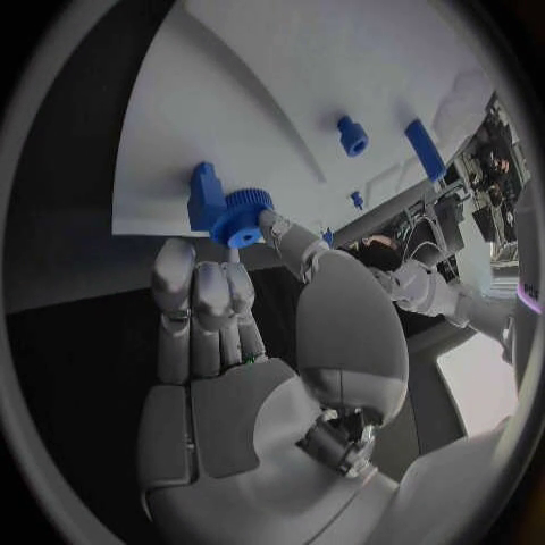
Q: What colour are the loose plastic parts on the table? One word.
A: blue
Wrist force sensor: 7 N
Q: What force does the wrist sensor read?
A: 7 N
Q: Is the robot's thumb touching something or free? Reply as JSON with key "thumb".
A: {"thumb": "touching something"}
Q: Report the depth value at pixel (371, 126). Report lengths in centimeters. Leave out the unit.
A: 7.2
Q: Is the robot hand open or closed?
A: partly closed, thumb touching a part
